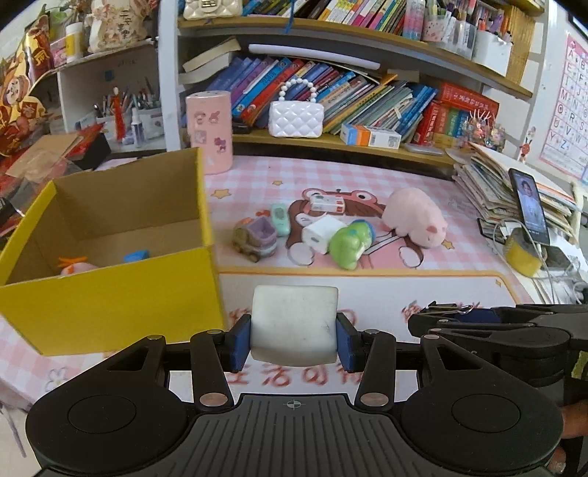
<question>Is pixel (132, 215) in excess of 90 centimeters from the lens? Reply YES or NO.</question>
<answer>NO</answer>
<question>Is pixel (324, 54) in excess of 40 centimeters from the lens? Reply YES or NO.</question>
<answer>YES</answer>
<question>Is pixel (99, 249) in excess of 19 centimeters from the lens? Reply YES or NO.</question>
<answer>YES</answer>
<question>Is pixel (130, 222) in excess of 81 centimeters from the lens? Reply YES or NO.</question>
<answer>NO</answer>
